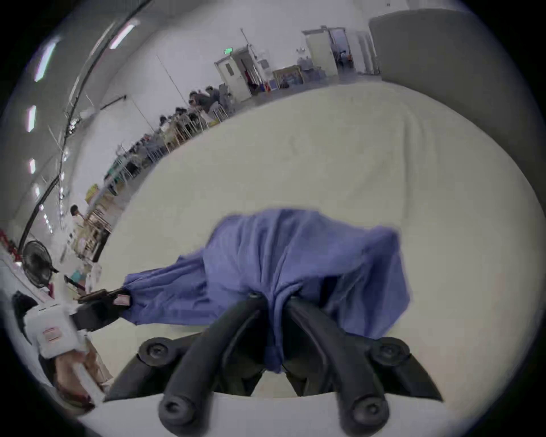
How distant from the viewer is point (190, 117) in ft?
13.495

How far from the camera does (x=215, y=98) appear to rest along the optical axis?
11.907 ft

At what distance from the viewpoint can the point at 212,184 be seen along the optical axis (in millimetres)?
429

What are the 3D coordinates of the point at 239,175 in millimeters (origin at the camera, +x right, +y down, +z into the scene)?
(-85, -111, 399)

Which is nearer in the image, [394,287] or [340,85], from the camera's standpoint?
[394,287]

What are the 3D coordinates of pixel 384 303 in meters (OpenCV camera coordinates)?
(0.125, 0.095, 0.137)

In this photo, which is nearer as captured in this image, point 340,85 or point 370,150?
point 370,150

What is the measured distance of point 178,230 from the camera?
1.186 feet

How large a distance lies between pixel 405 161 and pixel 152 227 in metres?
0.705

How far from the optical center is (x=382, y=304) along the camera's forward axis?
137 mm

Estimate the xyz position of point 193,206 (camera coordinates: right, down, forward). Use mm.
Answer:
(-214, -34, 402)

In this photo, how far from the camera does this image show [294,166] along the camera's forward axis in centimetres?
33.7

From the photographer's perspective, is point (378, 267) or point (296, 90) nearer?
point (378, 267)

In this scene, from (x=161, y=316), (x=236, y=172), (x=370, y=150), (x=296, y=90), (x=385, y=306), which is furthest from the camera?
(x=296, y=90)

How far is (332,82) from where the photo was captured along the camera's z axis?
3.613m

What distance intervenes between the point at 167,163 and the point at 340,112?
1137mm

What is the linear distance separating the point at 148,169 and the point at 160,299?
659.9cm

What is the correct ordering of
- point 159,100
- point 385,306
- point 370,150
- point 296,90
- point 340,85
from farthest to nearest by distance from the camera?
point 159,100
point 296,90
point 340,85
point 370,150
point 385,306

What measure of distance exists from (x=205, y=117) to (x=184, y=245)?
4.867 meters

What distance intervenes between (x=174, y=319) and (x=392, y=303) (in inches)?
11.71

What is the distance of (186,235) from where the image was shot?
1.097 ft

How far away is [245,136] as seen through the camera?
0.582 meters

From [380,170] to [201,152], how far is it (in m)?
0.749
